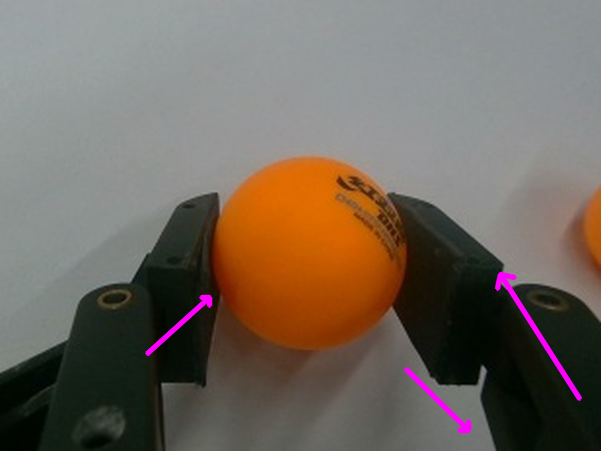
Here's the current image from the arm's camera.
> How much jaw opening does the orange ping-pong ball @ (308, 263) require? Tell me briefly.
The real-world width of the orange ping-pong ball @ (308, 263) is close to 3.4 cm.
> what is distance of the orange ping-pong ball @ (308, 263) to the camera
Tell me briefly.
Measured from the camera, the orange ping-pong ball @ (308, 263) is 6.7 cm away.
